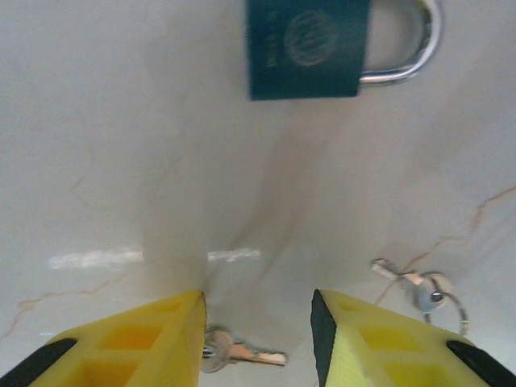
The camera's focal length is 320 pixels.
If y increases upward from the bottom of the image, is the y of the small silvery key at (242, 353) minus the y of the dark blue padlock at (308, 47) negative or positive?
A) negative
B) positive
Answer: A
With one ping from a sonar on the camera, would it pick up the echo off the dark blue padlock at (308, 47) after the one off the small silvery key at (242, 353)?
A) no
B) yes
Answer: A
In a Cartesian frame with y pointing up over the image, would subtracting the y of the dark blue padlock at (308, 47) from the y of the small silvery key at (242, 353) give a positive or negative number?
A) negative
B) positive
Answer: A
Would the dark blue padlock at (308, 47) lead if the small silvery key at (242, 353) and the dark blue padlock at (308, 47) got reeled in toward the camera together?
A) no
B) yes
Answer: B
